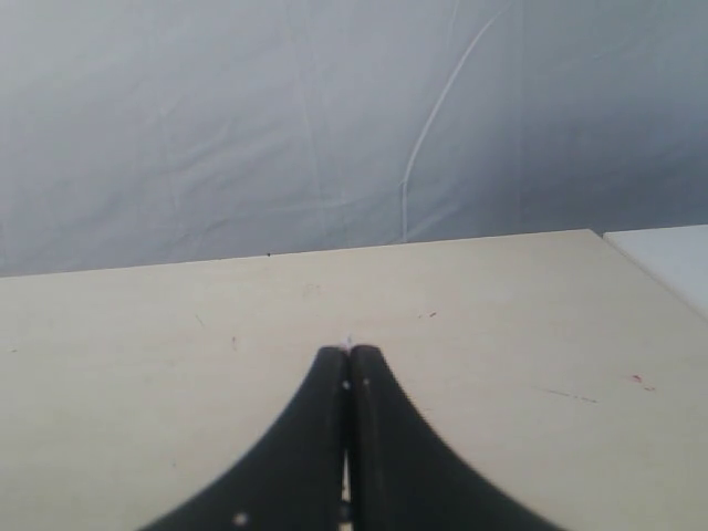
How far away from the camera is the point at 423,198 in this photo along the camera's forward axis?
0.84 m

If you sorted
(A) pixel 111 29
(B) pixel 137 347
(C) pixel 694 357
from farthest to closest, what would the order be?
(A) pixel 111 29
(B) pixel 137 347
(C) pixel 694 357

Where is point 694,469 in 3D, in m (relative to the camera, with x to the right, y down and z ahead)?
(0.226, 0.150, 0.364)

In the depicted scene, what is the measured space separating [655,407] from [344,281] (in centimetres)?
32.6

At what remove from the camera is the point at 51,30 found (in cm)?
73.3

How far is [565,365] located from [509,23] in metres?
0.50

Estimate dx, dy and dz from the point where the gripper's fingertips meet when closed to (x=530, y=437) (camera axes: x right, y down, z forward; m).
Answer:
(0.129, 0.109, 0.277)

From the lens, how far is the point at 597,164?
0.83 metres

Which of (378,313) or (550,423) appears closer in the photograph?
(550,423)

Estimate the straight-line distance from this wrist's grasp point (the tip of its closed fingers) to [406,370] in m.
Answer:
0.36

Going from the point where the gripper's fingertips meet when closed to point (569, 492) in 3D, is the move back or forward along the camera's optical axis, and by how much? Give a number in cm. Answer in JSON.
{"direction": "forward", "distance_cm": 23.2}

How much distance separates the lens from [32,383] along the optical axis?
478mm

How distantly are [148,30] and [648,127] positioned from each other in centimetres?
72.5

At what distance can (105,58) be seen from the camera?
0.75m

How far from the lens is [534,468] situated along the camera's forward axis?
371 millimetres

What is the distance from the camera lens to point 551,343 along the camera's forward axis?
499mm

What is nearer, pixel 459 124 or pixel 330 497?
pixel 330 497

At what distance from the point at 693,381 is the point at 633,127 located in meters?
0.49

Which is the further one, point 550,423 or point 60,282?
point 60,282

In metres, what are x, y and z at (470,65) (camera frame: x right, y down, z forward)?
(0.166, -0.250, 0.772)

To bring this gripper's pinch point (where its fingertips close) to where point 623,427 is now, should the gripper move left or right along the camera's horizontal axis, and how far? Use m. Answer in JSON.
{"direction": "right", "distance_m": 0.198}

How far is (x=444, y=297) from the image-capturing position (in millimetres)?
582

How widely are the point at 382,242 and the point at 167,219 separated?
332 mm

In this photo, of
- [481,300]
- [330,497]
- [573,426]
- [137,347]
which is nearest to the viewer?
[330,497]

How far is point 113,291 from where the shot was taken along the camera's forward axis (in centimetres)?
62.4

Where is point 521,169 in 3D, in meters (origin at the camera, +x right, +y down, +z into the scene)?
(0.256, -0.111, 0.830)

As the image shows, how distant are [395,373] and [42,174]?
626mm
